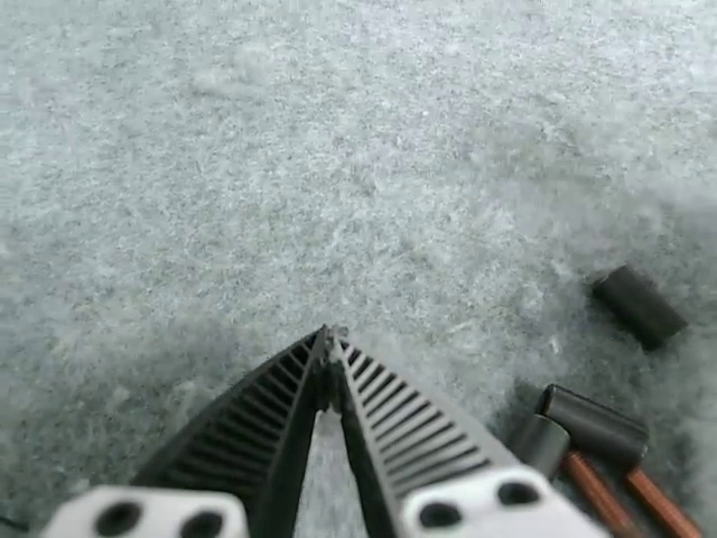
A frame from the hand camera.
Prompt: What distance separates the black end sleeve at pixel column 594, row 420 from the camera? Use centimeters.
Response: 16.8

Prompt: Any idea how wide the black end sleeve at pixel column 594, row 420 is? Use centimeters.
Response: 1.7

